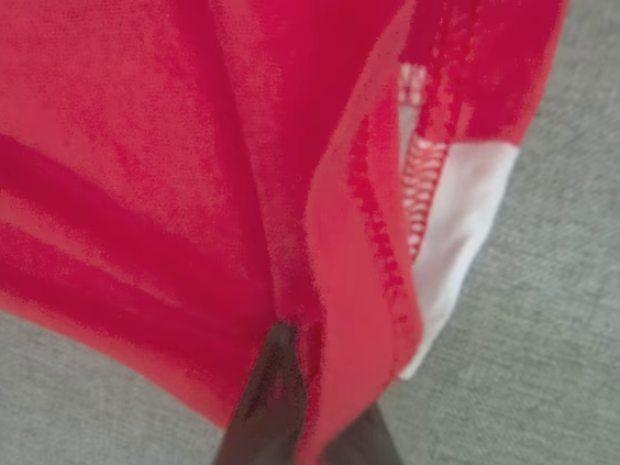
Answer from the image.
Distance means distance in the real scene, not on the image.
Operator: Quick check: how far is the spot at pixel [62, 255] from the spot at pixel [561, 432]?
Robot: ~9.9 cm
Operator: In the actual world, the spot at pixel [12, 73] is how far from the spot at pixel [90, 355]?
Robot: ~5.7 cm
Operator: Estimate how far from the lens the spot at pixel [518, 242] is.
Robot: ~9.3 cm
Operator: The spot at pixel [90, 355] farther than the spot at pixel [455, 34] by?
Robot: ~2.9 cm
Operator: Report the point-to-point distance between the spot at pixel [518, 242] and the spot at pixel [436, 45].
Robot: ~3.5 cm
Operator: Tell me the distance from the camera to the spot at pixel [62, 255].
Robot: ~10.1 cm
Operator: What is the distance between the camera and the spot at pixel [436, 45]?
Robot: ~8.4 cm
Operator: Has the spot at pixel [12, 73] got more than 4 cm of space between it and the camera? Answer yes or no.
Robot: yes
